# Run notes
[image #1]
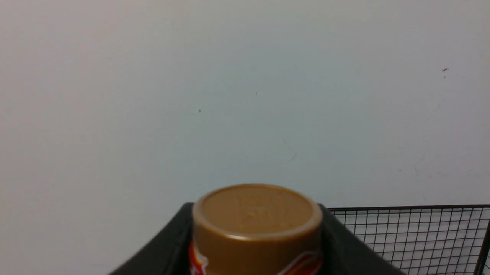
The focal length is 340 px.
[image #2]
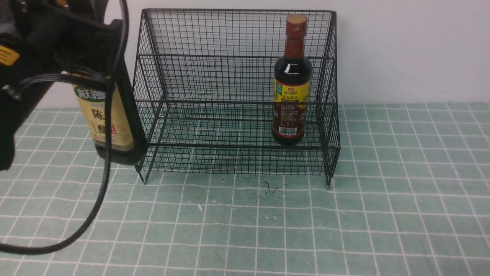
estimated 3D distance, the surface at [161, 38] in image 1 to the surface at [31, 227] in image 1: 10in
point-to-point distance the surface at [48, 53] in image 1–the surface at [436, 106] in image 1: 16in
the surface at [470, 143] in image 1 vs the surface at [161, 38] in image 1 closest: the surface at [161, 38] in image 1
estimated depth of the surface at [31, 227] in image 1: 15in
